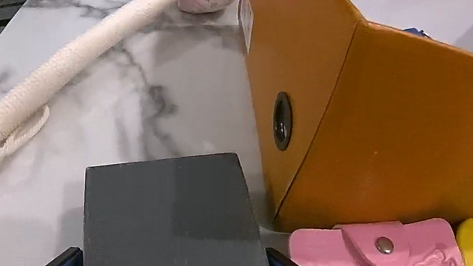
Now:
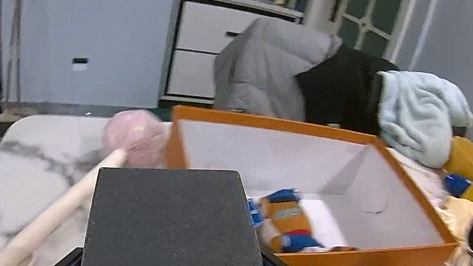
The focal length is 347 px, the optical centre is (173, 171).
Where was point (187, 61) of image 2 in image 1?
out of view
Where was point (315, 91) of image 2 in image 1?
out of view
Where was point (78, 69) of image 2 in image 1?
out of view
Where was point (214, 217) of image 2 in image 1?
moved
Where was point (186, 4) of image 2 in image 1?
out of view
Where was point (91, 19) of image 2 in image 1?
out of view
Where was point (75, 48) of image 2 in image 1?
out of view
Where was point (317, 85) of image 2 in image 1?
out of view
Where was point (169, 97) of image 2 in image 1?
out of view
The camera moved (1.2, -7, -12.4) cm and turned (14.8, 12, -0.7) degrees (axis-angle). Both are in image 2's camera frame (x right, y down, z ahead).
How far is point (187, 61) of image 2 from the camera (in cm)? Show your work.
Same point in image 1: out of view, so can't triangulate
Estimated depth ≈ 190.4 cm
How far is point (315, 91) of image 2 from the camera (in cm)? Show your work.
Same point in image 1: out of view, so can't triangulate
Estimated depth ≈ 88.3 cm
